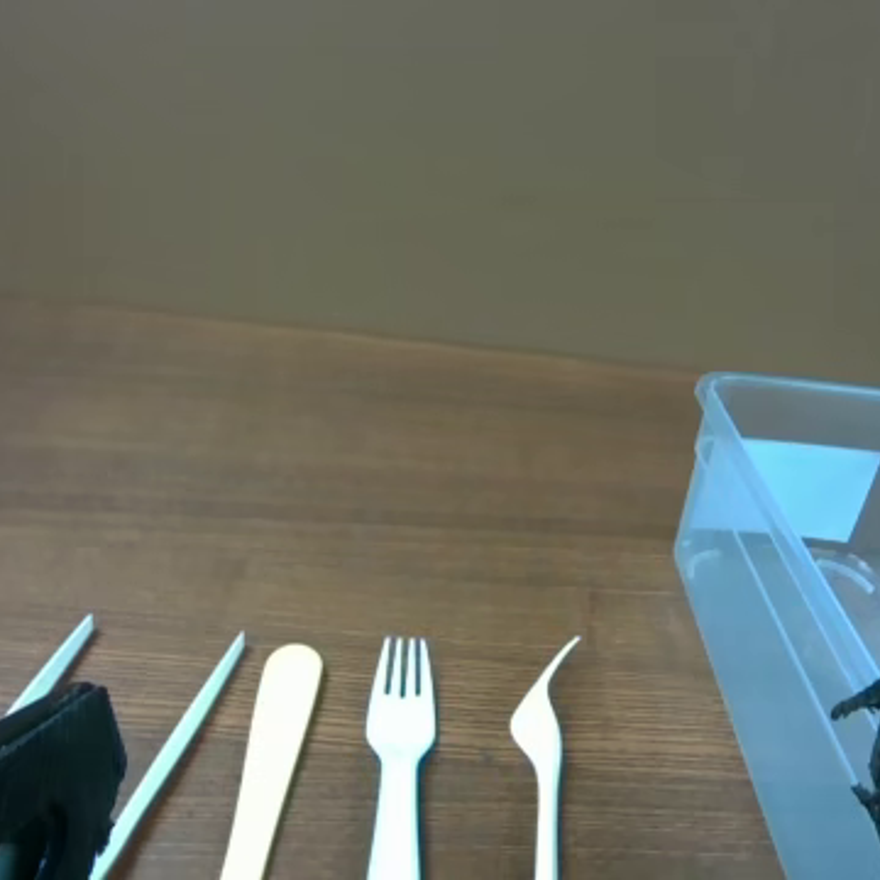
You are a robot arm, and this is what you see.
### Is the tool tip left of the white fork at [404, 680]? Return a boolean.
False

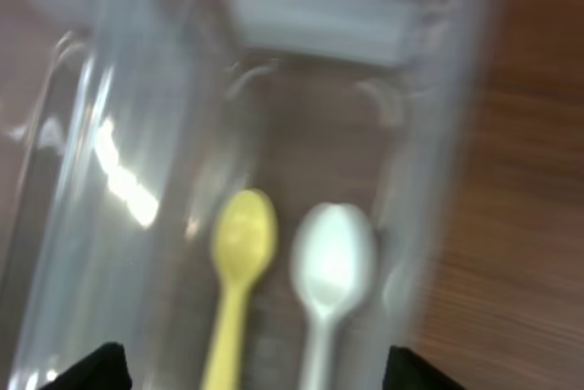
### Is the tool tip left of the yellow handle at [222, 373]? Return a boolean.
False

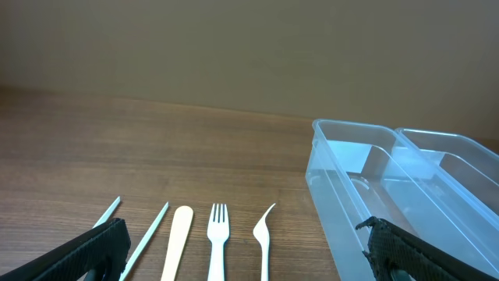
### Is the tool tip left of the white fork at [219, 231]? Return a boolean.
False

